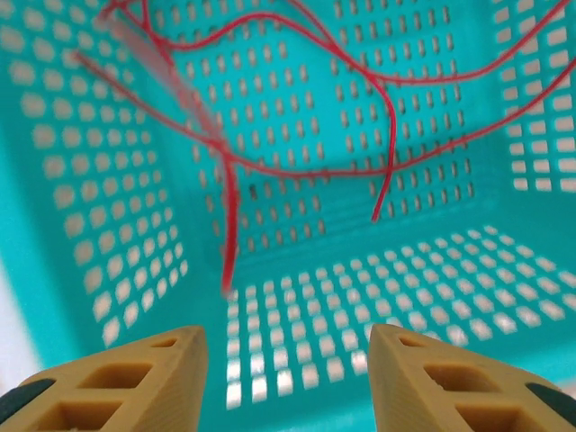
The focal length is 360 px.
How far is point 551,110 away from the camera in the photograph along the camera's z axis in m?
0.182

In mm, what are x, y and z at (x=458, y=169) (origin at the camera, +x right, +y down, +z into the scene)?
(108, -28, 221)

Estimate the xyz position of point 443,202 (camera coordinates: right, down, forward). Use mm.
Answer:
(100, -7, 224)

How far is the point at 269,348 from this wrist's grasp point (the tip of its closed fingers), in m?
0.072

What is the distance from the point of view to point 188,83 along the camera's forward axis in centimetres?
20.1

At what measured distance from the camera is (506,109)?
0.204m

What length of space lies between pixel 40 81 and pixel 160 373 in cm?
11.3

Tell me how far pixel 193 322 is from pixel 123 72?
5.19 inches

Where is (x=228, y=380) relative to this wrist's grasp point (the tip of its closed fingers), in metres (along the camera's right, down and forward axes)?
(-0.025, 0.036, 0.054)

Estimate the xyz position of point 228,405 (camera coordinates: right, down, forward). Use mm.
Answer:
(-22, 74, 137)

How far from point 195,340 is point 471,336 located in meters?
0.115

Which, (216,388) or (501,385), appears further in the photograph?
(216,388)

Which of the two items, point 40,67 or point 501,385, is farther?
point 40,67

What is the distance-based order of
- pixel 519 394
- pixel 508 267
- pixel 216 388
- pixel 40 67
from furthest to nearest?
pixel 508 267
pixel 216 388
pixel 40 67
pixel 519 394

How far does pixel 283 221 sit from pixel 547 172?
14.9 cm

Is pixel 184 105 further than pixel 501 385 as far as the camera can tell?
Yes

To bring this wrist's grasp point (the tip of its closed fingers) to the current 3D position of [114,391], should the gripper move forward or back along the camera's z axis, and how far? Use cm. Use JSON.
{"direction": "back", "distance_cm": 3.2}

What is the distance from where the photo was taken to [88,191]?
0.135 metres

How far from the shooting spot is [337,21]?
202 millimetres

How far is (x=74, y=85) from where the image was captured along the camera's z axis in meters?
0.140

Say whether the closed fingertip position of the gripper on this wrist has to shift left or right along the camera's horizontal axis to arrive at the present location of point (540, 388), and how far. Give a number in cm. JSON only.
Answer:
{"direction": "right", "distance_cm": 4.4}

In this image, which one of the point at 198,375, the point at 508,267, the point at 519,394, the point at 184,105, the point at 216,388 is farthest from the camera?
the point at 184,105

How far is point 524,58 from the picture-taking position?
0.188 metres

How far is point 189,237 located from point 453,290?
14.5 cm

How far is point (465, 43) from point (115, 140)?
7.93 inches

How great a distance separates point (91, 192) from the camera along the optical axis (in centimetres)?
13.7

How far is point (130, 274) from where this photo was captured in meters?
0.151
